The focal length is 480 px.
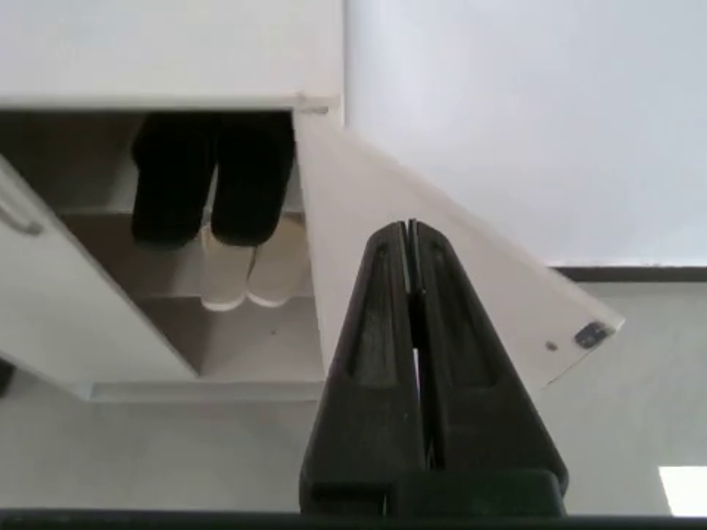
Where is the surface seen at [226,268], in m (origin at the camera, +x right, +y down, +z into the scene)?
(-0.202, 0.006, 0.778)

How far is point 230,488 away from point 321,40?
0.933 meters

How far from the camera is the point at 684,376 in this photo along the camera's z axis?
1095 millimetres

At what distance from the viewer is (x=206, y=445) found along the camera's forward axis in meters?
1.061

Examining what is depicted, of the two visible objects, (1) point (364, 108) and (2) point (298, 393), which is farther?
(2) point (298, 393)

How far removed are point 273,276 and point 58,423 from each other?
697 mm

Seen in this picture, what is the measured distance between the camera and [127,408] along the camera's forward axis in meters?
1.097

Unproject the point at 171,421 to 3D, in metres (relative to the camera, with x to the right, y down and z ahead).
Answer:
(-0.401, 0.348, 1.083)

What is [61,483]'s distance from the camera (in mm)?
1037

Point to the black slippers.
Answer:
(206, 175)

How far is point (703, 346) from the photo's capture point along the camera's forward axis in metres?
1.121

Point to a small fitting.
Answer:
(589, 337)

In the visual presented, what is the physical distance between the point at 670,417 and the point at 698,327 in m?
0.243

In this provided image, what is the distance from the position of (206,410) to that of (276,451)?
7.19 inches

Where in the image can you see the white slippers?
[251, 265]

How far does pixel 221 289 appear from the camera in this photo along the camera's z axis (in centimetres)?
75.8

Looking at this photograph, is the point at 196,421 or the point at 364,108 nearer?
the point at 364,108

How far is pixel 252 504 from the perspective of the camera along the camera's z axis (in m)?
0.994

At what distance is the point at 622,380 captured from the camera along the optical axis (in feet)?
3.597
